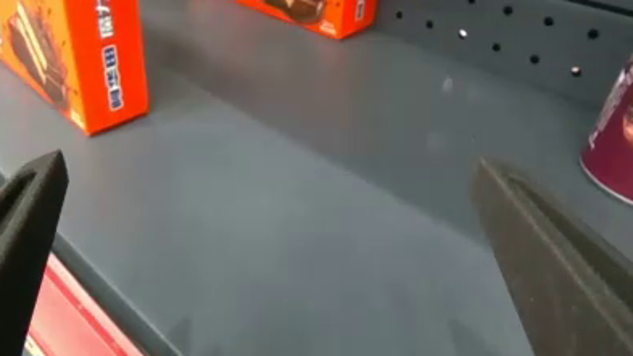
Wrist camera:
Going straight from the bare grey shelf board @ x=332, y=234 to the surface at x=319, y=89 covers 13 cm.
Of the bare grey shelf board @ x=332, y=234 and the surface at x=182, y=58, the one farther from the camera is the surface at x=182, y=58.
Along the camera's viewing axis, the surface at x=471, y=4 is 40 cm out.
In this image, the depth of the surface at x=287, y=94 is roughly 37 cm.
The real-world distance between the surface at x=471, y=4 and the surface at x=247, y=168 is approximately 21 cm.
